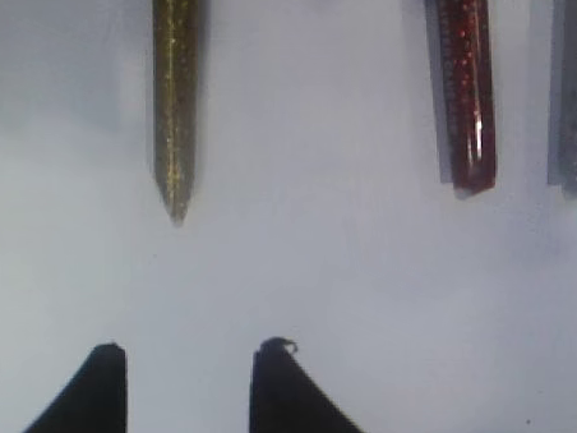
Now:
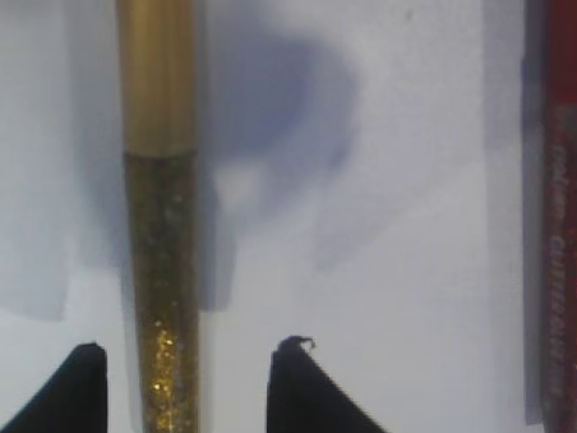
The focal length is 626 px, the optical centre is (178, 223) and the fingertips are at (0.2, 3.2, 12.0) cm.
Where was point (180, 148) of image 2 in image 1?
out of view
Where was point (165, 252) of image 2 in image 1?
out of view
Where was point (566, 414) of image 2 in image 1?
[461, 149]
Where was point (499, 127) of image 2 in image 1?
out of view
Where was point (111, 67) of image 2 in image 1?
out of view
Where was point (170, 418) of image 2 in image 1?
[174, 122]
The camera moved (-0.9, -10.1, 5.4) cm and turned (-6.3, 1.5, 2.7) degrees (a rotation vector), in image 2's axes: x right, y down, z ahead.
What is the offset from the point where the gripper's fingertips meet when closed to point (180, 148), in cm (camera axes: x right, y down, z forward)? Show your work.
In image 1: out of view, so can't triangulate
Depth by eye ≈ 11.5 cm
Right of the camera = (x - centre x) * depth / focal length = (180 - 178) * 11.5 / 626 = 0.0 cm
Down from the camera = (y - centre y) * depth / focal length = (148 - 223) * 11.5 / 626 = -1.4 cm
From the fingertips = (right, down, depth) - fingertips = (0.0, -1.4, 11.5) - (0.2, 3.2, 12.0) = (-0.2, -4.6, -0.5) cm
Would the fingertips close on that exact spot? no
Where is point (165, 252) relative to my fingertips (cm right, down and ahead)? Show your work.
In image 1: out of view, so can't triangulate
Depth by eye ≈ 12.3 cm
Right of the camera = (x - centre x) * depth / focal length = (165 - 178) * 12.3 / 626 = -0.3 cm
Down from the camera = (y - centre y) * depth / focal length = (252 - 223) * 12.3 / 626 = 0.6 cm
From the fingertips = (right, down, depth) - fingertips = (-0.3, 0.6, 12.3) - (0.2, 3.2, 12.0) = (-0.5, -2.6, 0.3) cm
Would the fingertips close on that exact spot? no
